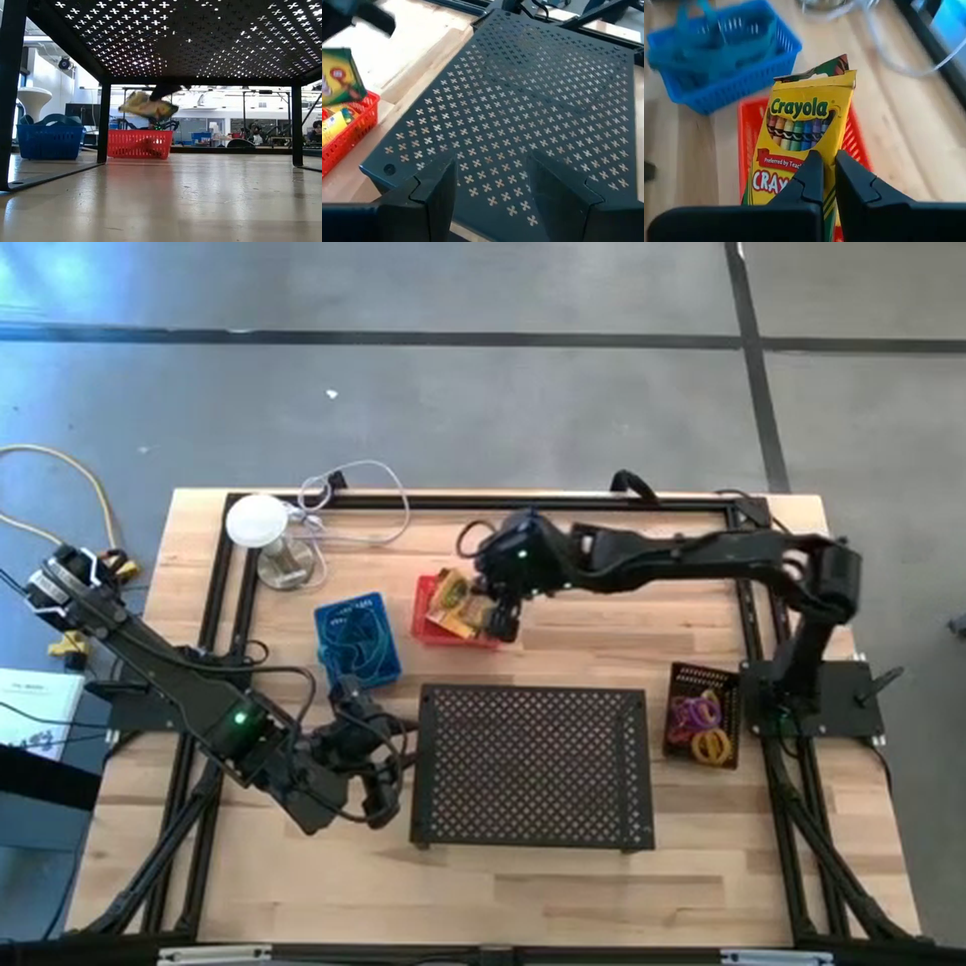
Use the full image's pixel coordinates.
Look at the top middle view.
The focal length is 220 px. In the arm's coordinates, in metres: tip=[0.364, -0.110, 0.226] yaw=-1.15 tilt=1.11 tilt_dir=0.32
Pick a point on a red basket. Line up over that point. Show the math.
Red basket: at (356, 126)
Going straight down, the gripper lands at: (466, 212)
Error right in the image ~ -0.150 m
Error up in the image ~ 0.152 m
Image right, in the arm's axes = (cos(yaw), sin(yaw)) = (cos(-1.15), sin(-1.15)) = (0.408, -0.913)
Image up, in the arm's axes = (-sin(yaw), cos(yaw)) = (0.913, 0.408)
Move = error right * image right + error up * image up = -0.150 * (0.408, -0.913) + 0.152 * (0.913, 0.408) = (0.078, 0.199) m
Goal = tip + move = (0.364, -0.110) + (0.078, 0.199) = (0.442, 0.089) m
Distance to move = sqrt(0.078**2 + 0.199**2) = 0.214 m
Lined up already (within 0.02 m)? 0.214 >= 0.02, so no
